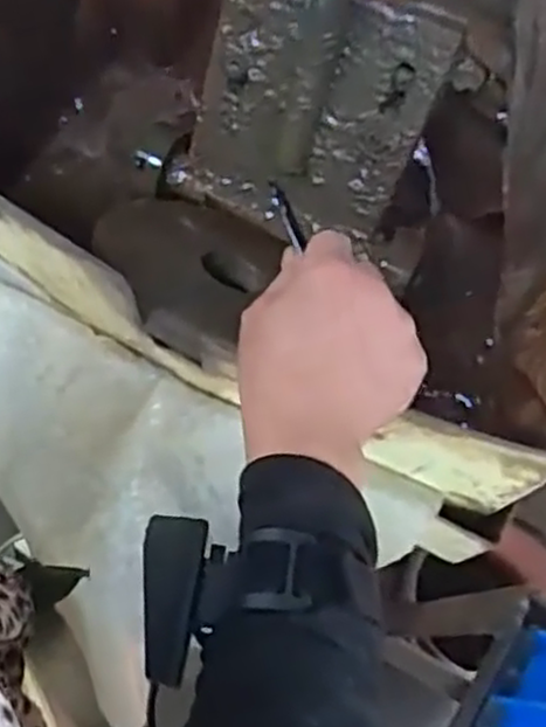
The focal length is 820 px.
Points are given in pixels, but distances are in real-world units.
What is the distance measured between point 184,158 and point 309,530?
0.37m

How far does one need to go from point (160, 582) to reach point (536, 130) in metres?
0.34

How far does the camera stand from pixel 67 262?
470mm

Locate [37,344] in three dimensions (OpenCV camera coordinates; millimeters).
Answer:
(-162, -13, 551)

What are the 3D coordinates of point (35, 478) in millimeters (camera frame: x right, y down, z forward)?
(-173, 84, 581)

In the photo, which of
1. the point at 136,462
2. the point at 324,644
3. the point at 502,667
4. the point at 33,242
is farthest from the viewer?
the point at 502,667

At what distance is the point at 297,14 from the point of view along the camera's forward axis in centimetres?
53.4

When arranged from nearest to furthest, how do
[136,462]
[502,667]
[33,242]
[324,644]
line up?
[324,644] < [33,242] < [136,462] < [502,667]

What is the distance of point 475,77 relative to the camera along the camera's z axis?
539 millimetres

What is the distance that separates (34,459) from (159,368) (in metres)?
0.12

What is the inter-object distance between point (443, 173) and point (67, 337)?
371mm

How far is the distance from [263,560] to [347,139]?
33.6 cm

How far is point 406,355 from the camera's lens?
405 mm

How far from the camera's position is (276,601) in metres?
0.31

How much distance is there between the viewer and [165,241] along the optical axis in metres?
0.58

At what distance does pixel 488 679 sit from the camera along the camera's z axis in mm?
603

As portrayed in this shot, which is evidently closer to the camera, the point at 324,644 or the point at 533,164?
the point at 324,644

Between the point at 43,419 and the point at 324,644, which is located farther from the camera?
the point at 43,419

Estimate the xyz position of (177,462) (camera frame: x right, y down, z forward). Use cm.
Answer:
(-6.6, 6.7, 54.9)

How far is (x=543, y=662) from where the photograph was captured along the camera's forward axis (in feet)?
1.88

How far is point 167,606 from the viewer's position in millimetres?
345

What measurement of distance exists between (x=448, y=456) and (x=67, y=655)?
907 millimetres

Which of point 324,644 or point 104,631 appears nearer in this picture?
point 324,644
